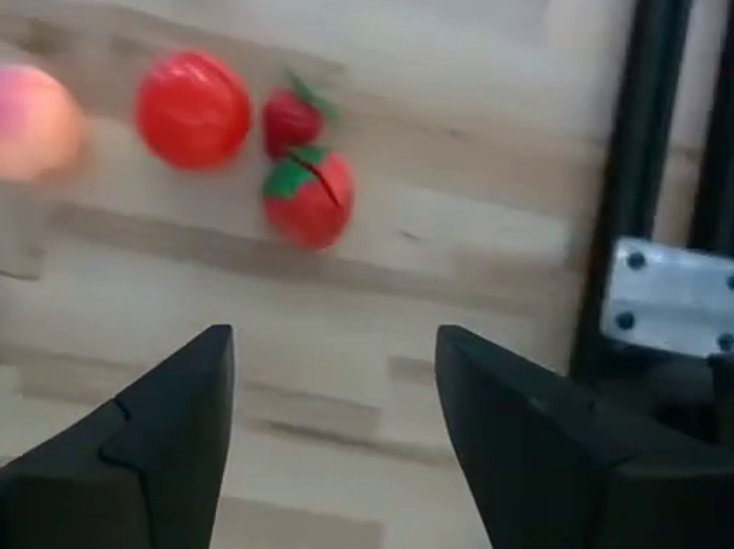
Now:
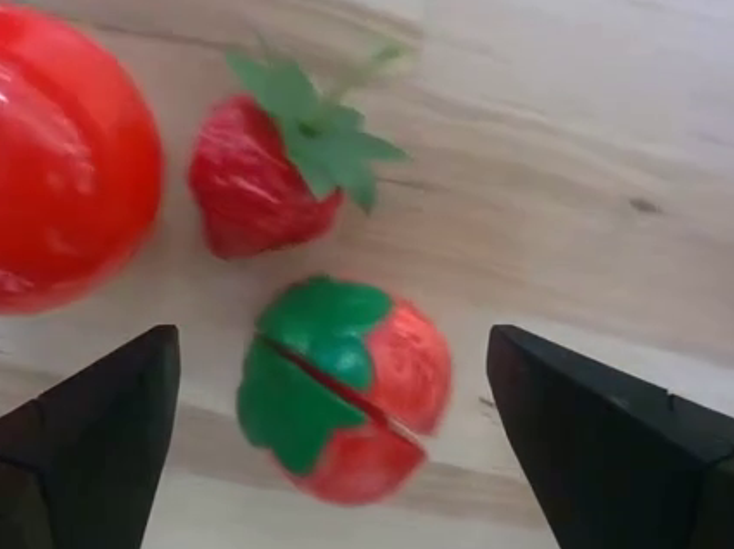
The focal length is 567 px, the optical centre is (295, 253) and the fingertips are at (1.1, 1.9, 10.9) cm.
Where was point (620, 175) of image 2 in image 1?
[441, 120]
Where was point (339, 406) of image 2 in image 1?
[305, 172]
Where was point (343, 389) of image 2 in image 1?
[308, 165]
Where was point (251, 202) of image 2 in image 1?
[290, 115]
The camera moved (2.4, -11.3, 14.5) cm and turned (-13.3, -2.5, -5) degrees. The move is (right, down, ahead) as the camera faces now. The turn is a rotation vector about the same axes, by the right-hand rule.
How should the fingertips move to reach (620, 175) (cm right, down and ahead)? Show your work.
In image 1: (441, 120)
Lens distortion: small
With the camera's turn undone = (441, 120) rotated by (13.3, 2.5, 5) degrees = (500, -16)
Disparity in y = -16 − 175 = -191 px
Pixels from centre = -16 − 253 = -269 px
Depth = (focal length × move down − pixels from centre × move ahead) / disparity = (567 × (-11.3) − (-269) × 14.5) / (-191) = (-6407.1 − (-3900.5)) / (-191) = -2506.6 / (-191) = 13.1 cm
Right of the camera = (x − centre x) × depth / focal length = (620 − 295) × 13.1 / 567 = 7.5 cm
Down from the camera = (y − centre y) × depth / focal length = (175 − 253) × 13.1 / 567 = -1.8 cm
From the fingertips = (right, down, depth) − fingertips = (7.5, -1.8, 13.1) − (1.1, 1.9, 10.9) = (6.4, -3.7, 2.2) cm
Is that point where the fingertips would close? no
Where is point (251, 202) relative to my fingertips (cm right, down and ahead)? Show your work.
In image 1: (290, 115)
Lens distortion: small
With the camera's turn undone = (290, 115) rotated by (13.3, 2.5, 5) degrees = (335, -34)
Disparity in y = -34 − 202 = -236 px
Pixels from centre = -34 − 253 = -287 px
Depth = (focal length × move down − pixels from centre × move ahead) / disparity = (567 × (-11.3) − (-287) × 14.5) / (-236) = (-6407.1 − (-4161.5)) / (-236) = -2245.6 / (-236) = 9.5 cm
Right of the camera = (x − centre x) × depth / focal length = (251 − 295) × 9.5 / 567 = -0.7 cm
Down from the camera = (y − centre y) × depth / focal length = (202 − 253) × 9.5 / 567 = -0.9 cm
From the fingertips = (right, down, depth) − fingertips = (-0.7, -0.9, 9.5) − (1.1, 1.9, 10.9) = (-1.8, -2.8, -1.4) cm
Is that point where the fingertips would close? no
